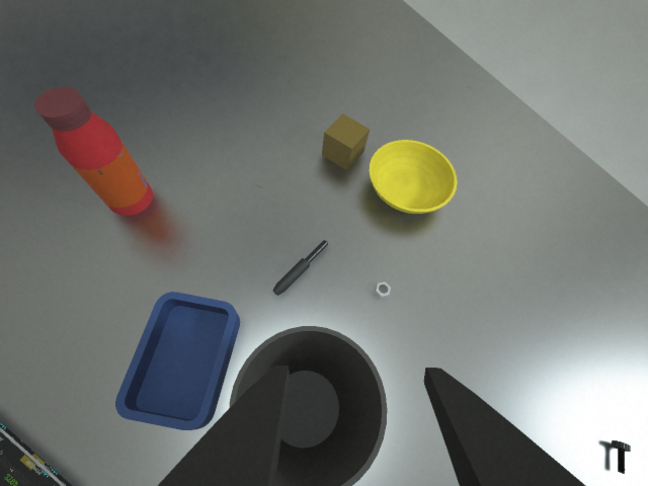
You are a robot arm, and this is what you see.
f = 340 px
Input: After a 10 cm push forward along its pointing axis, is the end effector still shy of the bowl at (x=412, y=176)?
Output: Yes
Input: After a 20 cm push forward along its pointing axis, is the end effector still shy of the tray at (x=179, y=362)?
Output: No
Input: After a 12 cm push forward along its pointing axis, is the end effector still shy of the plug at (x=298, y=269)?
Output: Yes
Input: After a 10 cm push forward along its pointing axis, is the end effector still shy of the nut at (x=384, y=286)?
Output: Yes
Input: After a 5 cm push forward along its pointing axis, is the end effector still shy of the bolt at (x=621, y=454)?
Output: Yes
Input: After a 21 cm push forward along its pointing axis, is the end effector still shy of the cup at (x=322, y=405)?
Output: No
